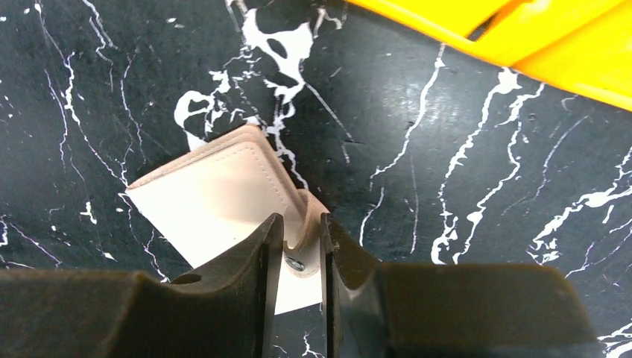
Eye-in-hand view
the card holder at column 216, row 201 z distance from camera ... 16 cm.
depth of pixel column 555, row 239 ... 17 cm.
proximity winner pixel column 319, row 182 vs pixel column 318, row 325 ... Pixel column 319, row 182.
